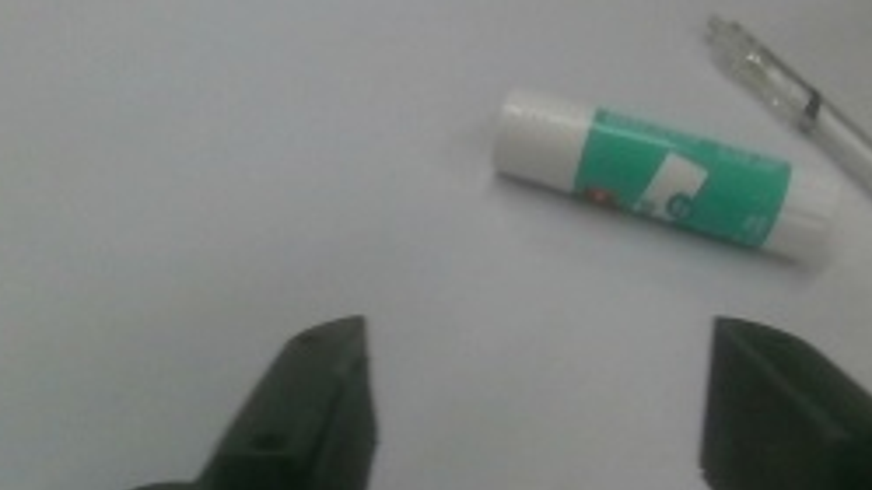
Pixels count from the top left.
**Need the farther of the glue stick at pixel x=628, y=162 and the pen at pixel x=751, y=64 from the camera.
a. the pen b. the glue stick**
a.

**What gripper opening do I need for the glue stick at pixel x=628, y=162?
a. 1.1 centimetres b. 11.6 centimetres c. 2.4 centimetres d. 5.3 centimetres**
c.

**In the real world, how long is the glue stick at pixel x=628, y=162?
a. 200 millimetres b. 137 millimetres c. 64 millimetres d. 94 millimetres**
d.

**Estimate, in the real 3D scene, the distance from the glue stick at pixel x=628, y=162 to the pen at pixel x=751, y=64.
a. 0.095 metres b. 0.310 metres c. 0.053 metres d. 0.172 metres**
a.

